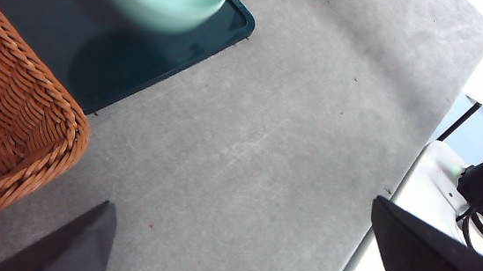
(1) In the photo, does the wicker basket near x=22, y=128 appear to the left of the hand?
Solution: Yep
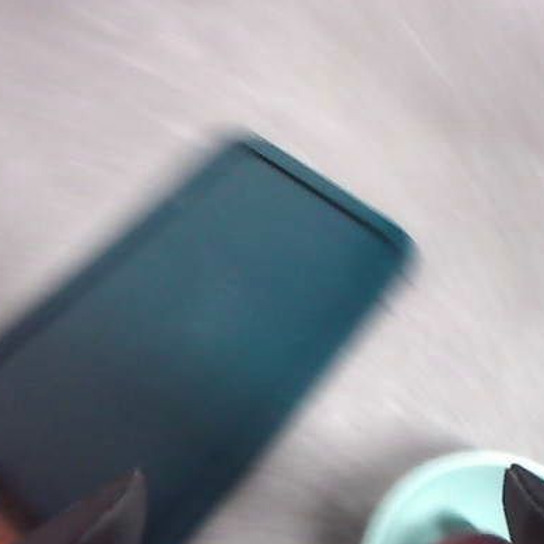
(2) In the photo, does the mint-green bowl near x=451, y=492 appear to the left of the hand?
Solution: Nope
